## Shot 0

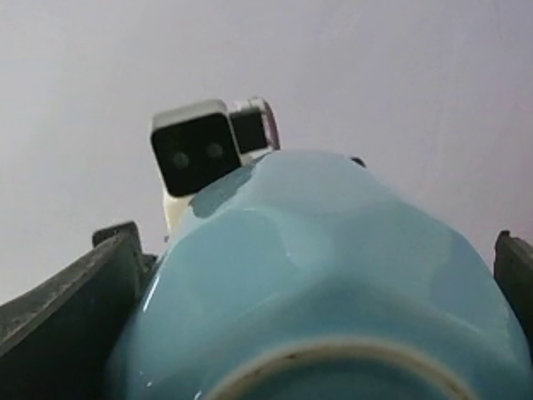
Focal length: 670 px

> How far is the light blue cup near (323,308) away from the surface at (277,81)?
77.7 cm.
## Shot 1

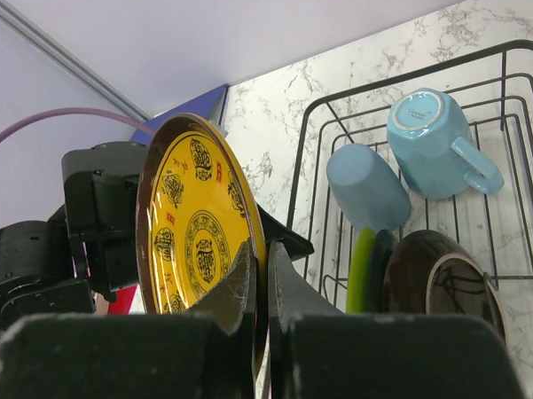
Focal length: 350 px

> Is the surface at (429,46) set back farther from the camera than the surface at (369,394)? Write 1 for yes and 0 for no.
1
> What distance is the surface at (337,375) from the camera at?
3.1 cm.
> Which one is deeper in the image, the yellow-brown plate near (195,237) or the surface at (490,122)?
The surface at (490,122).
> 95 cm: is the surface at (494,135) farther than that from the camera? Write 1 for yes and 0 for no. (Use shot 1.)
0
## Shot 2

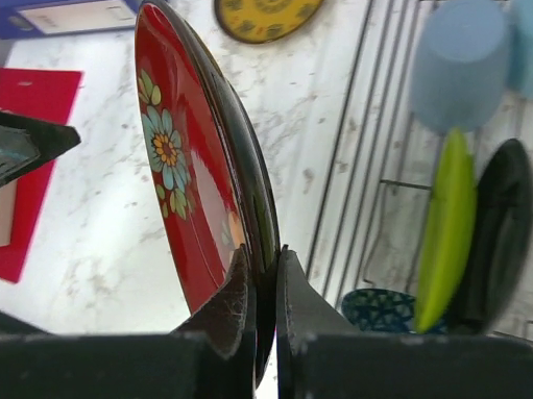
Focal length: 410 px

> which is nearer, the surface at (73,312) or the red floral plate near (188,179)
The red floral plate near (188,179).
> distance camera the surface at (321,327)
7.8 cm.
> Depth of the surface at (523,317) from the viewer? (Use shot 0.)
11.5 cm.
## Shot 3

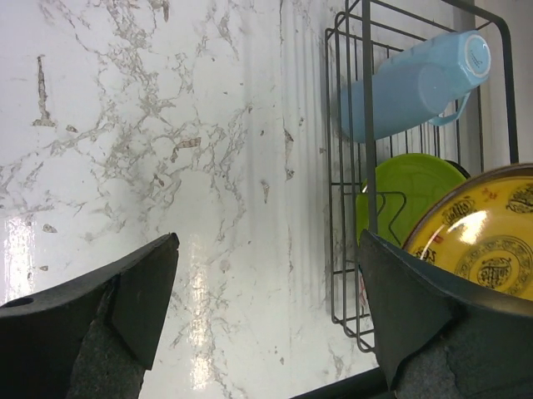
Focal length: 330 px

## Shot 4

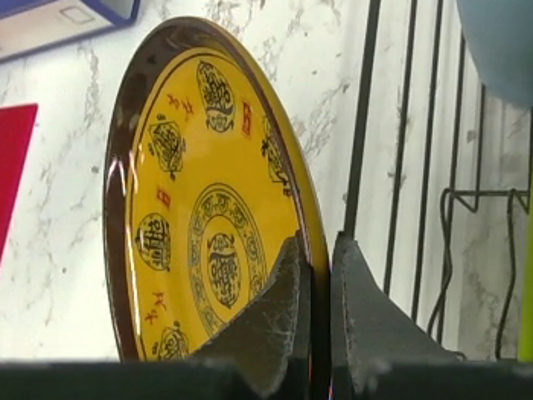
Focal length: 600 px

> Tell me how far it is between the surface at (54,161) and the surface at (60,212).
5.7 cm.
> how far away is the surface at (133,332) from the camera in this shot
24.0 cm.
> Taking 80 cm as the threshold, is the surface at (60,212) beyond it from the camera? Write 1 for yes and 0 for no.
0
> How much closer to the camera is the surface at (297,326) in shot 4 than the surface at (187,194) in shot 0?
26.3 cm.
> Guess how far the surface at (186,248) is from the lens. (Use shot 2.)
22.6 cm.
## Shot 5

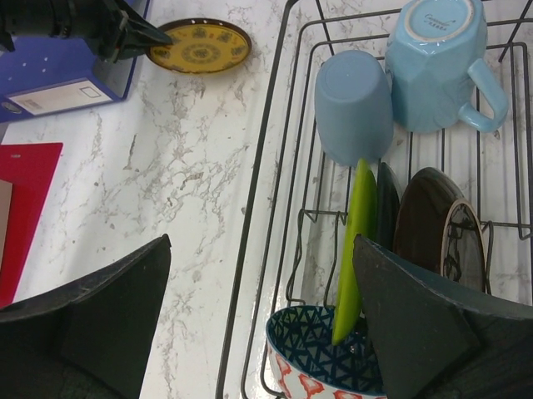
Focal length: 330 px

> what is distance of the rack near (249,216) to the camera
39.2 cm.
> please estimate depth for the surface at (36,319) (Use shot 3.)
6.1 cm.
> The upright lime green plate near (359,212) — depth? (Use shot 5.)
23.5 cm.
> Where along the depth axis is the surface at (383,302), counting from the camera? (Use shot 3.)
11.6 cm.
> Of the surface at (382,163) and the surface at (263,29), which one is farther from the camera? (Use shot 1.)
The surface at (263,29).
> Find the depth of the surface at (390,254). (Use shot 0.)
10.3 cm.
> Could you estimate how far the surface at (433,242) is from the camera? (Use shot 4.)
37.4 cm.
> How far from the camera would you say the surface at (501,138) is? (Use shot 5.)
32.9 cm.
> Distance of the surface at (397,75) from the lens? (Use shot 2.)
41.7 cm.
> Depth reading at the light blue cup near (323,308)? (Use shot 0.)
9.0 cm.
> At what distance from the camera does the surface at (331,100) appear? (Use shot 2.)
43.9 cm.
